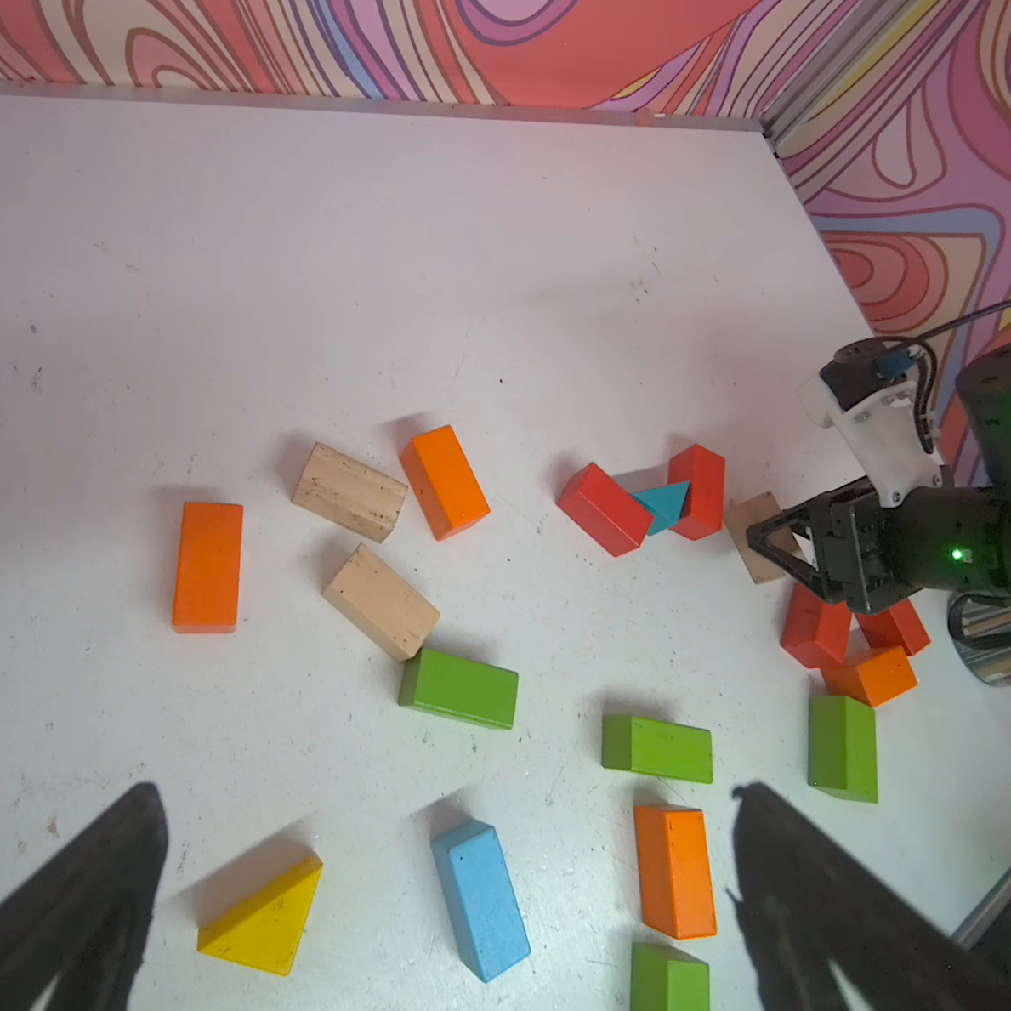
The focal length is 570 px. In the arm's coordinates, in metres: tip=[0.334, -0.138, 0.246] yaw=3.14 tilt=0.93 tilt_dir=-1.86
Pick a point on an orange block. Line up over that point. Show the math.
Orange block: pixel (213, 524)
Spot straight below the gripper: (280, 775)
Error right in the picture ≈ -0.048 m
Error up in the picture ≈ 0.111 m
Picture right, in the arm's axes = (cos(yaw), sin(yaw)) = (cos(3.14), sin(3.14)) = (-1.000, 0.002)
Picture up, in the arm's axes = (-sin(yaw), cos(yaw)) = (-0.002, -1.000)
Move = error right × picture right + error up × picture up = -0.048 × (-1.000, 0.002) + 0.111 × (-0.002, -1.000) = (0.048, -0.111) m
Target = tip + move = (0.334, -0.138) + (0.048, -0.111) = (0.382, -0.249) m
Distance to move = √(0.048² + (-0.111)²) = 0.121 m
Lined up before moving (within 0.02 m)? 0.121 ≥ 0.02, so no
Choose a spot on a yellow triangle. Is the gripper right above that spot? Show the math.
Yellow triangle: pixel (253, 938)
Spot straight below the gripper: (280, 775)
Error right in the picture ≈ -0.008 m
Error up in the picture ≈ -0.060 m
Picture right, in the arm's axes = (cos(yaw), sin(yaw)) = (cos(3.14), sin(3.14)) = (-1.000, 0.002)
Picture up, in the arm's axes = (-sin(yaw), cos(yaw)) = (-0.002, -1.000)
Move = error right × picture right + error up × picture up = -0.008 × (-1.000, 0.002) + (-0.060) × (-0.002, -1.000) = (0.008, 0.060) m
Target = tip + move = (0.334, -0.138) + (0.008, 0.060) = (0.342, -0.078) m
Distance to move = √(0.008² + 0.060²) = 0.061 m
Lined up (within 0.02 m)? 0.061 ≥ 0.02, so no
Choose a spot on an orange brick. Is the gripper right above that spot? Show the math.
Orange brick: pixel (434, 460)
Spot straight below the gripper: (280, 775)
Error right in the picture ≈ 0.074 m
Error up in the picture ≈ 0.167 m
Picture right, in the arm's axes = (cos(yaw), sin(yaw)) = (cos(3.14), sin(3.14)) = (-1.000, 0.002)
Picture up, in the arm's axes = (-sin(yaw), cos(yaw)) = (-0.002, -1.000)
Move = error right × picture right + error up × picture up = 0.074 × (-1.000, 0.002) + 0.167 × (-0.002, -1.000) = (-0.074, -0.167) m
Target = tip + move = (0.334, -0.138) + (-0.074, -0.167) = (0.260, -0.305) m
Distance to move = √((-0.074)² + (-0.167)²) = 0.183 m
Lined up (within 0.02 m)? 0.183 ≥ 0.02, so no
